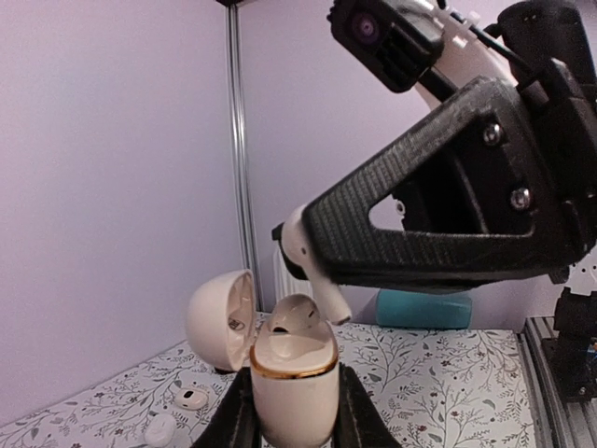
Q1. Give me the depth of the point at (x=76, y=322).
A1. 46.3 centimetres

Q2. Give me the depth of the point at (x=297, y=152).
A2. 81.3 centimetres

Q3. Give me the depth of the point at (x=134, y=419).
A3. 39.0 centimetres

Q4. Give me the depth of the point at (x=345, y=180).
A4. 7.4 centimetres

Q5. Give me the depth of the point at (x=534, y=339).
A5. 48.4 centimetres

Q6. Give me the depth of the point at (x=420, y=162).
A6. 7.7 centimetres

